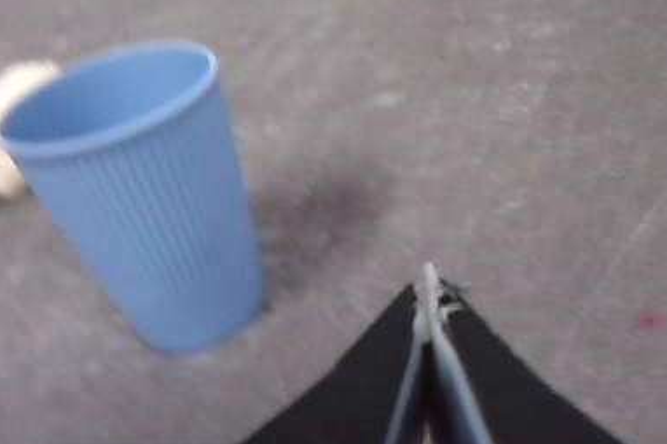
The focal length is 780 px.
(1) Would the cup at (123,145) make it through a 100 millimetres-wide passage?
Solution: yes
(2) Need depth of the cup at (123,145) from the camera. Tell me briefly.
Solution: It's 267 millimetres away.
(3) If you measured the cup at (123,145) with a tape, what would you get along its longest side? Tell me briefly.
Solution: 128 millimetres, roughly.
